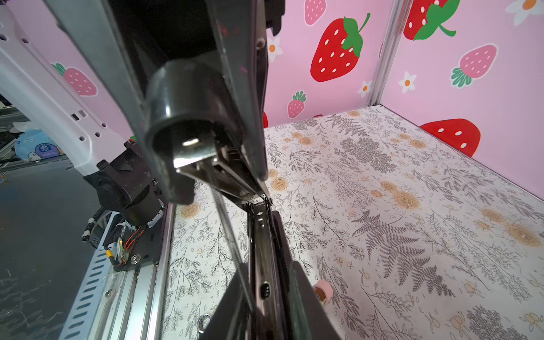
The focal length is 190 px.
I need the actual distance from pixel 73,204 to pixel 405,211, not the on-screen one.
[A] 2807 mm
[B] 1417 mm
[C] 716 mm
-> [C]
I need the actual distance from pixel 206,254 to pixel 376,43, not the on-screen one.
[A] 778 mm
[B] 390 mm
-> [A]
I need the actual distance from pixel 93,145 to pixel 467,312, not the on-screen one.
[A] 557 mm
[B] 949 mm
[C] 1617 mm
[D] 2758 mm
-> [A]
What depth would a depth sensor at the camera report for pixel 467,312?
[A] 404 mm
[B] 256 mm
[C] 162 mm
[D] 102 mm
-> [B]
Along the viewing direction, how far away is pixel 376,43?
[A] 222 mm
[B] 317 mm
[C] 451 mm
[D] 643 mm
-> [D]
